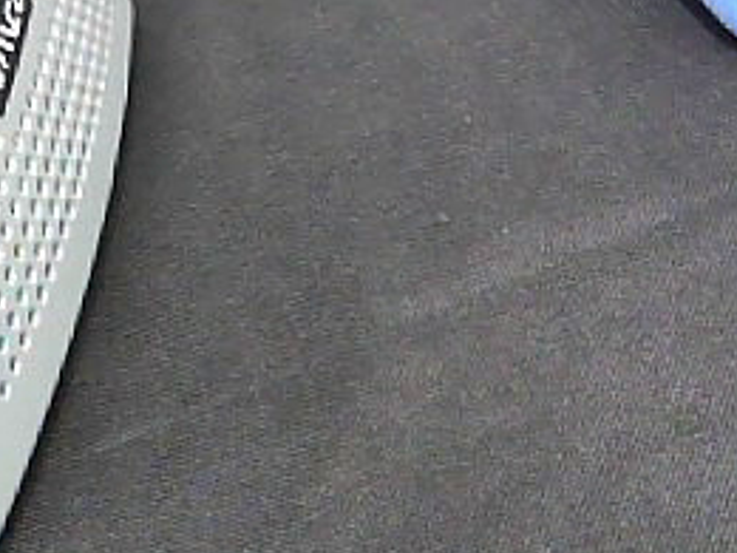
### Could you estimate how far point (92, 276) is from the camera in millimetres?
~536 millimeters

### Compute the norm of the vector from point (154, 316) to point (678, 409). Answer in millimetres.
~195 millimeters

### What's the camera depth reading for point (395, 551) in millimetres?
~425 millimeters

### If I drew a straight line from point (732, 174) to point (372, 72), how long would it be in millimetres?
~161 millimeters

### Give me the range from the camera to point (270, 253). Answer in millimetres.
~524 millimeters

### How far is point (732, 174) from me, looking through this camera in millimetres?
~497 millimeters

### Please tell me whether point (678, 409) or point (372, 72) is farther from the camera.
point (372, 72)

